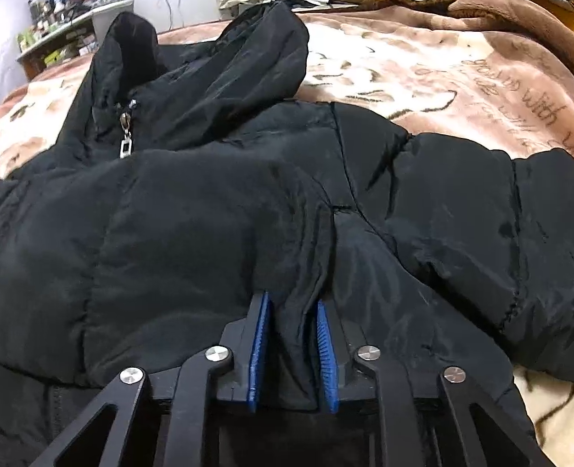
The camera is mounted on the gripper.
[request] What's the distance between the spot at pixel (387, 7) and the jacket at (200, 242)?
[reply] 103.8 centimeters
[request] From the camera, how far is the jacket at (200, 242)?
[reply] 11.7 centimeters
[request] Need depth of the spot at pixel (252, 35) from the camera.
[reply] 22.0 centimeters
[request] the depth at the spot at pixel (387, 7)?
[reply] 69.1 centimeters
